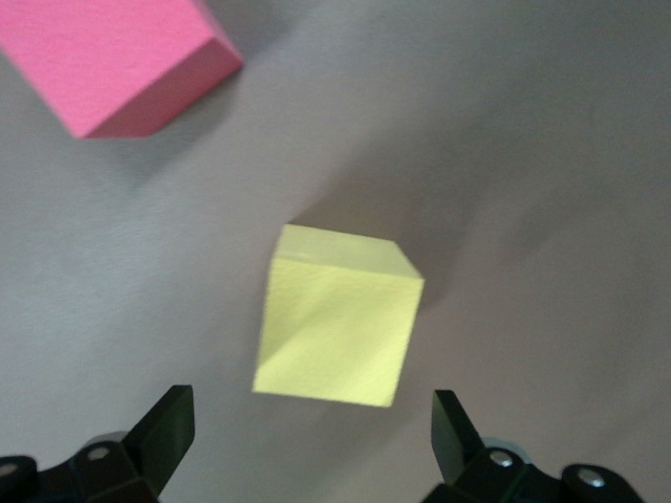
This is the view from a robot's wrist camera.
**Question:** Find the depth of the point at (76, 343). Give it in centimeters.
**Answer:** 22.5 centimeters.

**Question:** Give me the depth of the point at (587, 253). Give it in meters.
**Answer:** 0.226 meters.

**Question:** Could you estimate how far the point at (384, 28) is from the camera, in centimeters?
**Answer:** 18.7 centimeters.

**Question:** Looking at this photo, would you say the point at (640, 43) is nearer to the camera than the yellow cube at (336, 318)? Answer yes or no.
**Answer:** No.

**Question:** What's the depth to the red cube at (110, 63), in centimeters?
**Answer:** 13.2 centimeters.

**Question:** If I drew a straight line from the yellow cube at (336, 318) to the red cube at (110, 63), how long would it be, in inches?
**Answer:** 4.6 inches.

